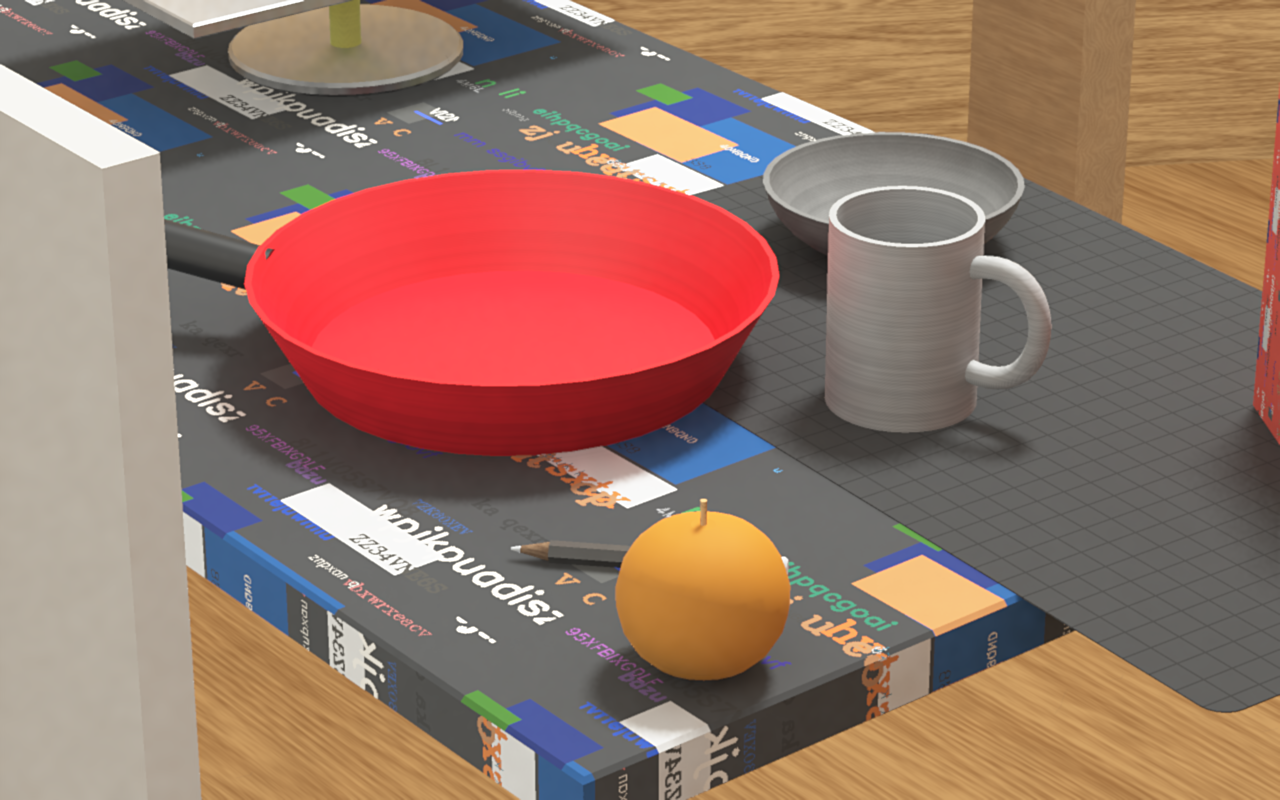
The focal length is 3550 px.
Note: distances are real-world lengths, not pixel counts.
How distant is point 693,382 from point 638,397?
0.032 metres

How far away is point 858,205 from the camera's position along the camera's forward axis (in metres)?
1.567

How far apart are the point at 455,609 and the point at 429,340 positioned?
24.4cm

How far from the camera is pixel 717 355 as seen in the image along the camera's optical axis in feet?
5.050

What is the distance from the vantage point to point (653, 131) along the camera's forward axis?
1.874 meters

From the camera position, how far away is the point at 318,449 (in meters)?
1.538

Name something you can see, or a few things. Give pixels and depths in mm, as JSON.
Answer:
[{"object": "mug", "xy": [916, 310], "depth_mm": 1526}]

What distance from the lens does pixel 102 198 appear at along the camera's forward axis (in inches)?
41.84

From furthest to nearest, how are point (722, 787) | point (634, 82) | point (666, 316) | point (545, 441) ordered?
point (722, 787), point (634, 82), point (666, 316), point (545, 441)

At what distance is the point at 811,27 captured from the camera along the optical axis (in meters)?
4.026

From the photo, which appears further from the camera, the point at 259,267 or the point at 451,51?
the point at 451,51

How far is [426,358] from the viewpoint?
1.610 m

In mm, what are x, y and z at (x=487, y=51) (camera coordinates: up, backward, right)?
(195, -1983, -85)

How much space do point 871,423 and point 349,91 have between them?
479 millimetres

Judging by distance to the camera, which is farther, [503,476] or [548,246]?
[548,246]

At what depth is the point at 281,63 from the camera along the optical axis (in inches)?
76.51

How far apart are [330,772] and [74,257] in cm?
190.8

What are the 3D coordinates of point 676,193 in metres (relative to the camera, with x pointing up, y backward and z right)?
(0.098, -1.679, 0.017)
